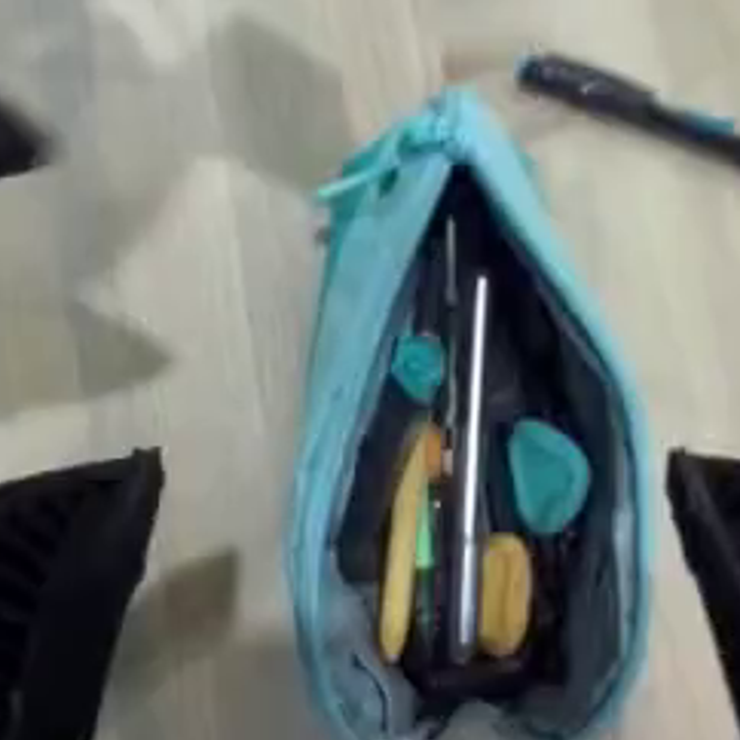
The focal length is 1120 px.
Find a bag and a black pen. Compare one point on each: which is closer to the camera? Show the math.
Bag: pixel (435, 181), depth ≈ 34.4 cm
Black pen: pixel (570, 81), depth ≈ 44.9 cm
Depths: 34.4 < 44.9
Closer: bag
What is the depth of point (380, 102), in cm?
44.8
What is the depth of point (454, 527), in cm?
39.1
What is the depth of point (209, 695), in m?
0.407
